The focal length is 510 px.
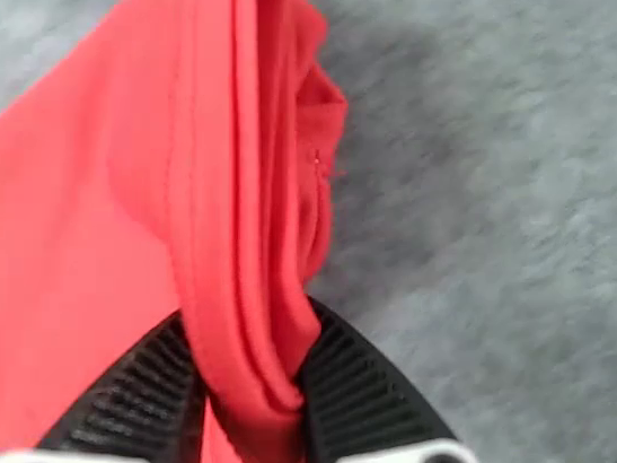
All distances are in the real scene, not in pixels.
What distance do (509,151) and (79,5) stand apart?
0.149 meters

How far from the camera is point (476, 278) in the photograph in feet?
0.566

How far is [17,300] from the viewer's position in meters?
0.173

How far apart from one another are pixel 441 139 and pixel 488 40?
0.109ft

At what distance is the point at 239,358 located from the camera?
0.302ft

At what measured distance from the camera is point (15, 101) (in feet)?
0.564

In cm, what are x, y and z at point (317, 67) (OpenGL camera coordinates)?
(0.3, 5.1, -15.8)

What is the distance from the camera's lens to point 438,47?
16.5cm

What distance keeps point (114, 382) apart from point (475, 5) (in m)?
0.149

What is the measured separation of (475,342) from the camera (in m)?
0.175

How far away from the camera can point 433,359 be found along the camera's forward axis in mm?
176

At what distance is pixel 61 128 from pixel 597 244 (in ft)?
0.583

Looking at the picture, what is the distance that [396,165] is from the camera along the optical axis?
0.170 meters

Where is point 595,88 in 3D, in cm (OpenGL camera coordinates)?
(8.9, 4.4, -16.4)

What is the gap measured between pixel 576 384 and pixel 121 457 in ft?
0.504

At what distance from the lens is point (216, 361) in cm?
9.4

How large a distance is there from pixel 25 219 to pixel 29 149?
0.077 feet

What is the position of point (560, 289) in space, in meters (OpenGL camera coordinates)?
(0.082, -0.019, -0.171)
